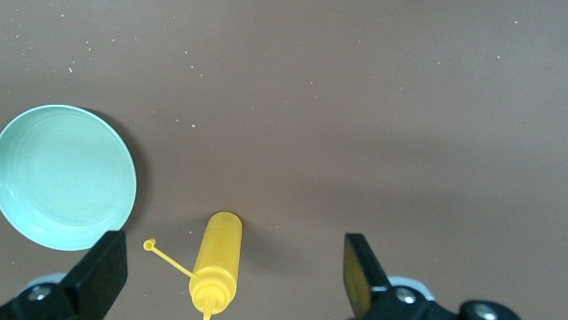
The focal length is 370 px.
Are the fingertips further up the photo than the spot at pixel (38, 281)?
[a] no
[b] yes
b
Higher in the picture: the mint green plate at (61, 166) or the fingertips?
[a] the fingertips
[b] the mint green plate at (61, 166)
b
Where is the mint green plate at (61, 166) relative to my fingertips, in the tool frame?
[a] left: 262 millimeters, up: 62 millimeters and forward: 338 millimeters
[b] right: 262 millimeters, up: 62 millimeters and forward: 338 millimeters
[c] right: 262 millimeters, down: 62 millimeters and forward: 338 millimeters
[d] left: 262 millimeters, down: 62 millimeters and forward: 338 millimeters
d
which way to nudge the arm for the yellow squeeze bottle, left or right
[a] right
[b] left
b
